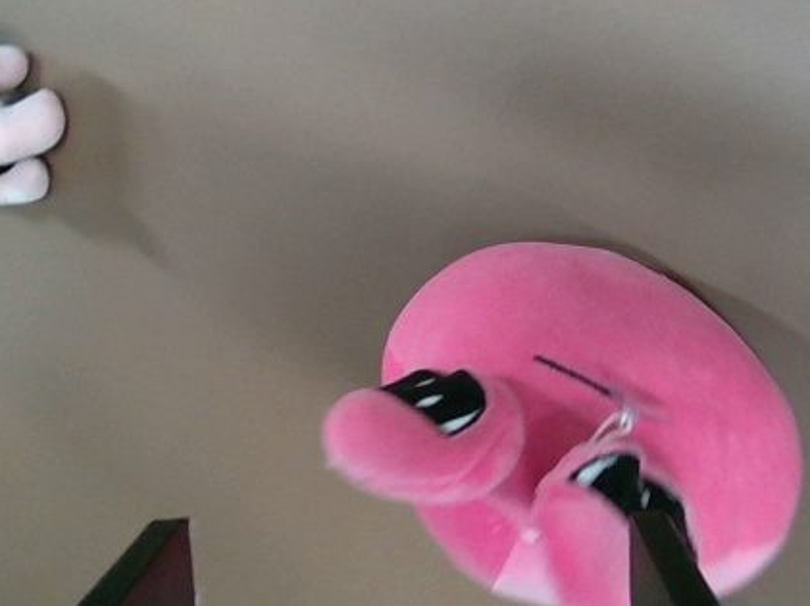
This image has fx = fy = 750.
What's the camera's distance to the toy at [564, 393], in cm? 25.2
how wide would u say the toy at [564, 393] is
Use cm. 16.8
